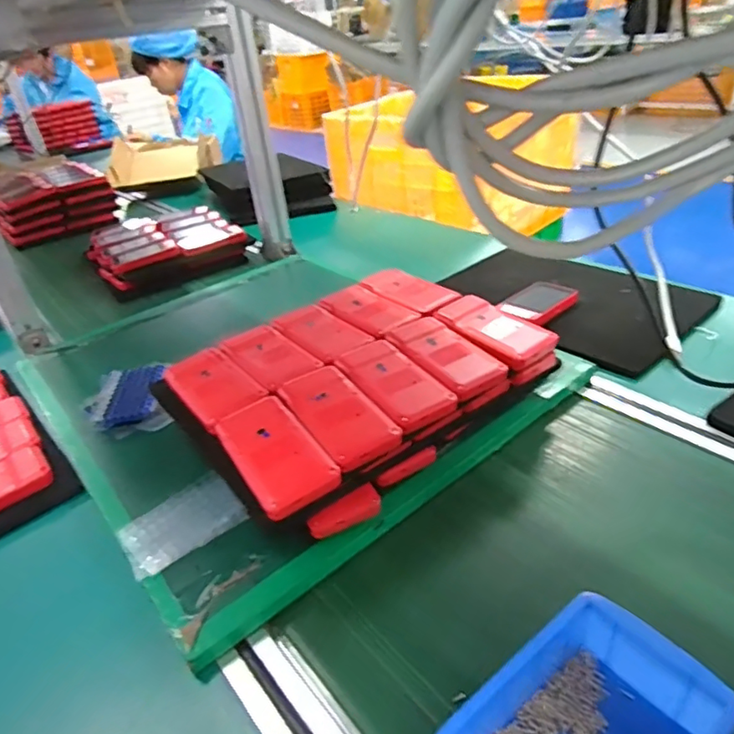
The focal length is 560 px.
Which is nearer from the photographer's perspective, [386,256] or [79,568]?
[79,568]

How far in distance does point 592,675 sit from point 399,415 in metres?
0.228

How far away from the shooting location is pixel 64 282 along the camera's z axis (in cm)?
123.3

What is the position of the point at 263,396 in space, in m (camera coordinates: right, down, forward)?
(-0.094, 0.027, 0.511)

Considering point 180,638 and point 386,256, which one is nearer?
point 180,638

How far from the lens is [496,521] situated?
50.2cm

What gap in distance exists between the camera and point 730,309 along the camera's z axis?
2.517 ft

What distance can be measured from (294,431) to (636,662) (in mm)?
288

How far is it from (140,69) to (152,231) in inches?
59.49

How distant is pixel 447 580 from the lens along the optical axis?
461 mm

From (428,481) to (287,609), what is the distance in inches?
6.57

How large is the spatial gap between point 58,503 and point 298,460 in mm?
302

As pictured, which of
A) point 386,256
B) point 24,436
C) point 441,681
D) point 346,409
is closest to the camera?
point 441,681

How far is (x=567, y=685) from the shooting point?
359 millimetres

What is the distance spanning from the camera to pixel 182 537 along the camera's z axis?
49.3 cm

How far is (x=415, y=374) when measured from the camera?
520 millimetres

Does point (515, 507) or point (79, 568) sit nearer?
point (515, 507)

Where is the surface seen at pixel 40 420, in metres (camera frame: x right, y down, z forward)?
(-0.394, 0.065, 0.675)

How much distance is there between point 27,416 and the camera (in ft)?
2.216

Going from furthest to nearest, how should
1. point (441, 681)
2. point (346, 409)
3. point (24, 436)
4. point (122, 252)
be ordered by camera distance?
point (122, 252) → point (24, 436) → point (346, 409) → point (441, 681)

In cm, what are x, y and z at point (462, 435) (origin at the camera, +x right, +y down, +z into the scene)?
(9.6, 6.9, 56.0)

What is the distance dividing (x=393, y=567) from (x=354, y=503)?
0.209ft

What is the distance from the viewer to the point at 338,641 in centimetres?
42.3
